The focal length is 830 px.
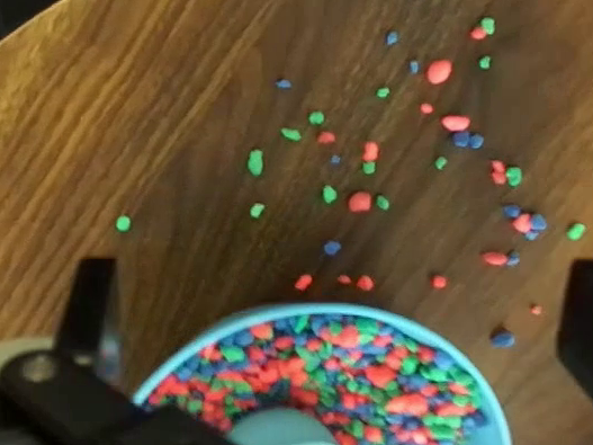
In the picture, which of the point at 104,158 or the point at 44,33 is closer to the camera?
the point at 44,33

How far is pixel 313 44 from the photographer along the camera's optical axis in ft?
1.161

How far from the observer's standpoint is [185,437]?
9.2 cm

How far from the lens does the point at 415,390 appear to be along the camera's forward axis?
1.180 feet

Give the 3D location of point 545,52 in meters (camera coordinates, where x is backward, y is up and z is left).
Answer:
(-0.380, 0.075, -0.108)

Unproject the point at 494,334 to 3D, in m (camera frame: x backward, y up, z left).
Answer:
(-0.424, -0.054, -0.095)

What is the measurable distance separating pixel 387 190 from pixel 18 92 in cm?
17.0

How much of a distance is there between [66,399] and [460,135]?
0.301m

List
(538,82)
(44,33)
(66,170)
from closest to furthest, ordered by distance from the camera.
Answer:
(44,33)
(66,170)
(538,82)

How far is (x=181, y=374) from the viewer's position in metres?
0.332

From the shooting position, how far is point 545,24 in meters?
0.376

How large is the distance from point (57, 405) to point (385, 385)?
270mm

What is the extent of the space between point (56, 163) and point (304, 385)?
14.3 cm

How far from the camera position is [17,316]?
1.191 ft

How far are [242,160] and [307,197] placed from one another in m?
0.035

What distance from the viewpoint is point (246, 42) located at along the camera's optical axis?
34.7 cm

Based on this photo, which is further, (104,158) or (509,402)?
(509,402)

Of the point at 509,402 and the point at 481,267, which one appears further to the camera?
the point at 509,402

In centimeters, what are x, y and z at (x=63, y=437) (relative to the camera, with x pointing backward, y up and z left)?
(-9.7, -2.6, 2.8)

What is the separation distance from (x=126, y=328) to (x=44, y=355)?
10.59 inches

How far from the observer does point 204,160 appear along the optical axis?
1.179 ft

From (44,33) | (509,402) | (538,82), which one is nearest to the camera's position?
(44,33)

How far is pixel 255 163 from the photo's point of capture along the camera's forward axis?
364mm
